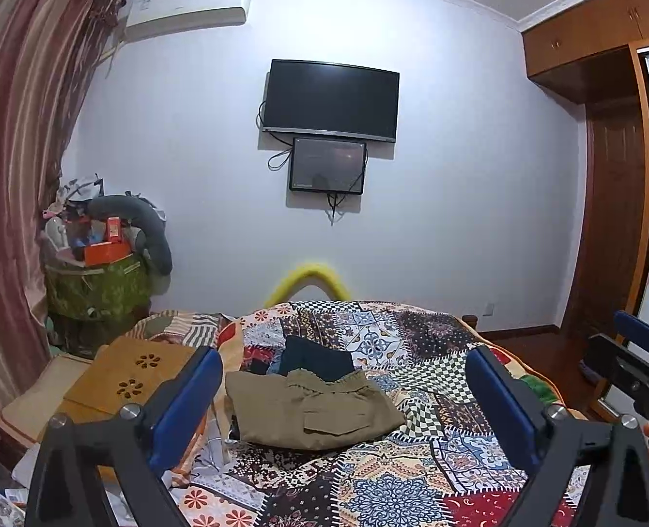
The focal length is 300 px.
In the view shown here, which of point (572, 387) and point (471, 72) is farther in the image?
point (471, 72)

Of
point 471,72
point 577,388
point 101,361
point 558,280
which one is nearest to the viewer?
point 101,361

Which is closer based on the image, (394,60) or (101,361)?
(101,361)

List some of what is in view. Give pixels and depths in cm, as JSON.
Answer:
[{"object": "bed", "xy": [390, 499], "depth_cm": 29.7}, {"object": "dark folded garment", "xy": [316, 358], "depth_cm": 71.1}, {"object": "khaki pants", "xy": [310, 410], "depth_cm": 50.1}]

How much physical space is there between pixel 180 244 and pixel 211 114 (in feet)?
2.568

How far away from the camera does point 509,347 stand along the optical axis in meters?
1.863

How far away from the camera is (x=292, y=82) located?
139.9cm

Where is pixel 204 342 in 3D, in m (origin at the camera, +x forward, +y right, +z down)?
(0.936, -0.414, 0.268)

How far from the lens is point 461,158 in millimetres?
1648

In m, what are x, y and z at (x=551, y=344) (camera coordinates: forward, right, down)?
(1.829, 1.824, 0.664)

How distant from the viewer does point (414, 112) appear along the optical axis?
155.6 centimetres

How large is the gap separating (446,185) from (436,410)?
58.61 inches

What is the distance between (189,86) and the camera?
1409 millimetres

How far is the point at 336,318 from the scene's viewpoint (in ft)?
3.146

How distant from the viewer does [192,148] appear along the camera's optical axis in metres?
1.505

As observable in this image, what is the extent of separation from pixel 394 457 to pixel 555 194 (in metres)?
2.339

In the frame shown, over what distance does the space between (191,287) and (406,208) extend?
1385mm

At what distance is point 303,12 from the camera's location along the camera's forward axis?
4.400ft
